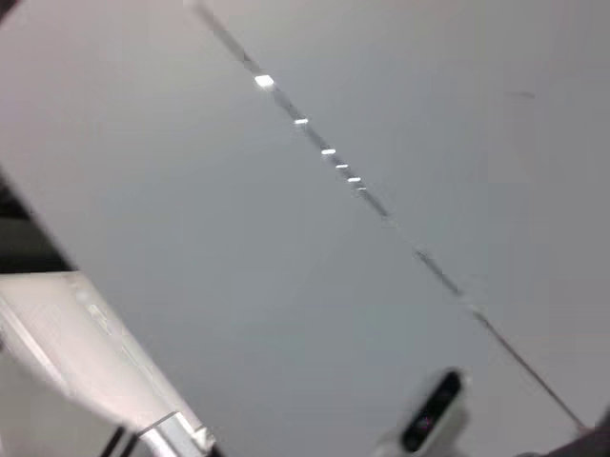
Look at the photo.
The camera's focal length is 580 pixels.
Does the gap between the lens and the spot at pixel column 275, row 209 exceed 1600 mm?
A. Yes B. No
B. No
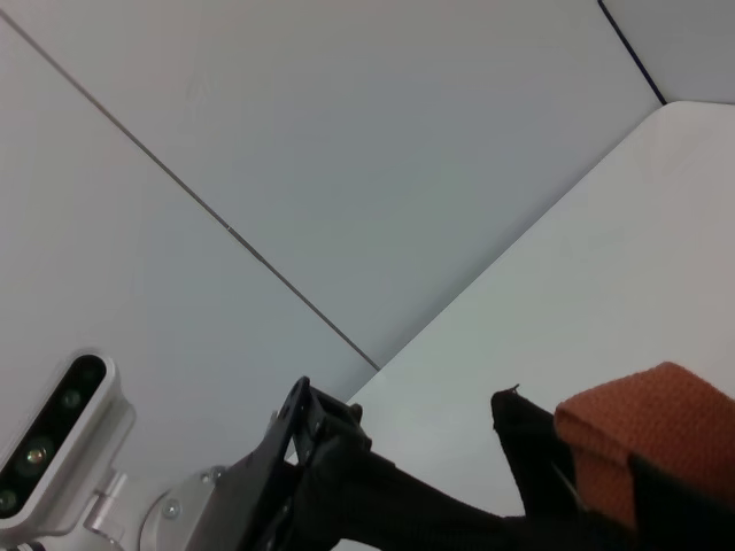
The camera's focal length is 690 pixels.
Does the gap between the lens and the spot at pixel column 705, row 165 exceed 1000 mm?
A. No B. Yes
A. No
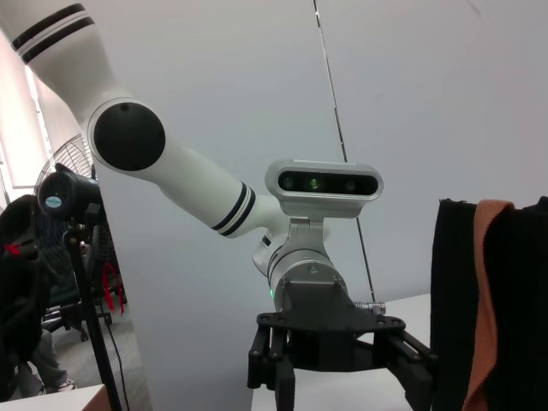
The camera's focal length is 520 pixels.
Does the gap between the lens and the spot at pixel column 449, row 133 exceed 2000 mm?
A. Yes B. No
B. No
